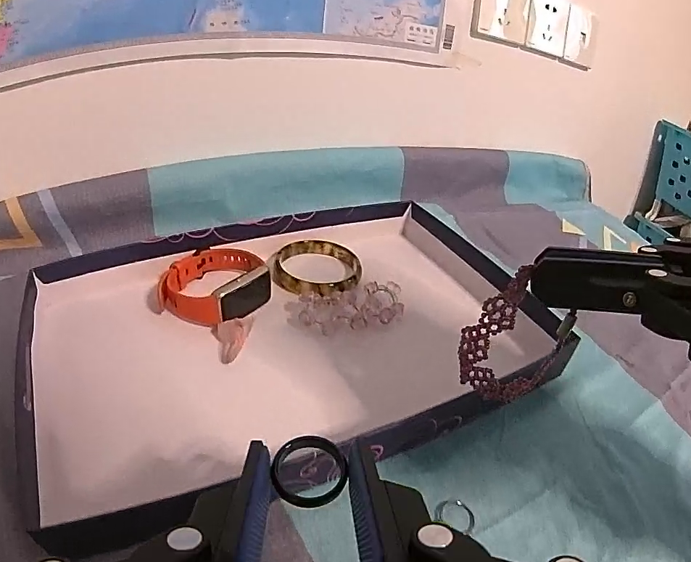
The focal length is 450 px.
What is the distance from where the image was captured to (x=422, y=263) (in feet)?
1.141

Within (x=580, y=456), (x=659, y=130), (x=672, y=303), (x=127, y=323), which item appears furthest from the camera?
(x=659, y=130)

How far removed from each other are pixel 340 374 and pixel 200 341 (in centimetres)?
8.1

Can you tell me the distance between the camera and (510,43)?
0.458 metres

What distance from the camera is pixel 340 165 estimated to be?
1.383 ft

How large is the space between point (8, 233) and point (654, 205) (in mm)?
1073

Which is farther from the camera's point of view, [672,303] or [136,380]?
[136,380]

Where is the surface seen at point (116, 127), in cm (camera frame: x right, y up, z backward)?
(-18.2, 13.1, -31.4)

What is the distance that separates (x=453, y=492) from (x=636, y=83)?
0.791 m

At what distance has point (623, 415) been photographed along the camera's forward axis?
0.237 meters

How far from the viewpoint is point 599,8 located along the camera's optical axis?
0.487 metres

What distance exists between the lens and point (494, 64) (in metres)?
0.466

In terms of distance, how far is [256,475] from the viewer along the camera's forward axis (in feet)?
0.312

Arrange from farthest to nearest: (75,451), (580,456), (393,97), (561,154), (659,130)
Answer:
(659,130) → (561,154) → (393,97) → (580,456) → (75,451)

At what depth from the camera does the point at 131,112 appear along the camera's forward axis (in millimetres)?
316

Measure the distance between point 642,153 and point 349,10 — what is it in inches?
27.95

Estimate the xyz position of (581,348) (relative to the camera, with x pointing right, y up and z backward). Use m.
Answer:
(0.171, -0.043, -0.287)

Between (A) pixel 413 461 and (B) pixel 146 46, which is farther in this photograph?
(B) pixel 146 46

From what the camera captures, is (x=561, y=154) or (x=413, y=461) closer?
(x=413, y=461)

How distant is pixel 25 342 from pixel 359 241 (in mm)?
254

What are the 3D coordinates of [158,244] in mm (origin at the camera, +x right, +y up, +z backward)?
(-123, 27, -277)

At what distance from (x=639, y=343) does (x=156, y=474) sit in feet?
1.160

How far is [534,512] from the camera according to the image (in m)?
0.178
